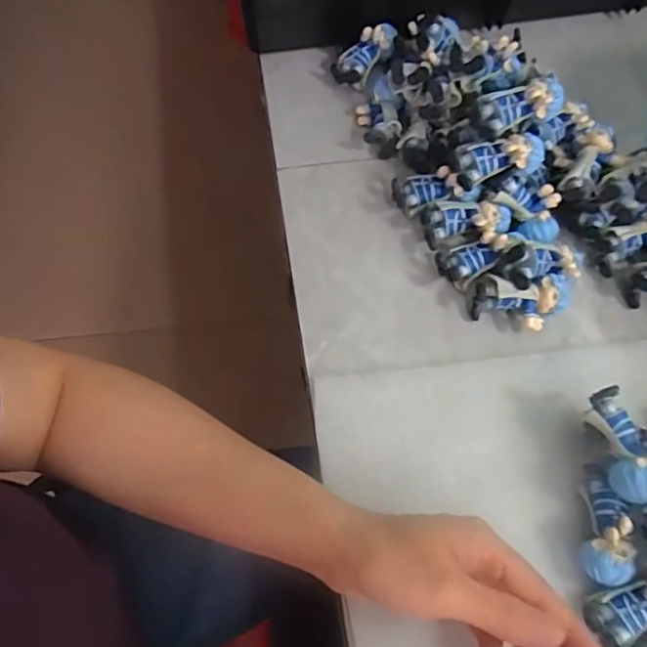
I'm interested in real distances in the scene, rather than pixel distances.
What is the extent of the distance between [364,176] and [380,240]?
0.059 m

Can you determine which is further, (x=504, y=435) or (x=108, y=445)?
(x=504, y=435)

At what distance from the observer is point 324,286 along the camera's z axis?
383mm

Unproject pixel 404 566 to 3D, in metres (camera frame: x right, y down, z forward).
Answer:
(0.037, 0.112, 0.258)

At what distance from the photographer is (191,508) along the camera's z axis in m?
0.314

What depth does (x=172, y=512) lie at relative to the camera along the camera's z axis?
0.320m

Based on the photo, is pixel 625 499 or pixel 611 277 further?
pixel 611 277

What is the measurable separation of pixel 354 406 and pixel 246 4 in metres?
0.308

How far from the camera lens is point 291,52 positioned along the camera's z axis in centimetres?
47.1

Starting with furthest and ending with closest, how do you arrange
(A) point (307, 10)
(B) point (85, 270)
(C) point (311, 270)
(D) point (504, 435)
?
(B) point (85, 270) → (A) point (307, 10) → (C) point (311, 270) → (D) point (504, 435)

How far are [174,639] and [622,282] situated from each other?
1.526 feet

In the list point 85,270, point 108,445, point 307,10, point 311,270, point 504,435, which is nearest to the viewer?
point 108,445

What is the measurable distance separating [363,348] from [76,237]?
5.452ft

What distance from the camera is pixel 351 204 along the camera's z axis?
0.415 metres

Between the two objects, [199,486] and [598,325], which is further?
[598,325]

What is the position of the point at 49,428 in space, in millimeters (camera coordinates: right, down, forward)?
(-154, 59, 313)

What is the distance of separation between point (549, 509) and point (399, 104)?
0.306 meters

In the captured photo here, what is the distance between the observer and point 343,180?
424mm

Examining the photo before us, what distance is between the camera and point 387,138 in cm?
41.9

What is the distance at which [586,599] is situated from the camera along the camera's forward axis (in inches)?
12.30

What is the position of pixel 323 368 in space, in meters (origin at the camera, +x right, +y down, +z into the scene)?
(0.000, 0.030, 0.363)

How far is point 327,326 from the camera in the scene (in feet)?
1.223

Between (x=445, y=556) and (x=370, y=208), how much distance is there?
0.819 ft
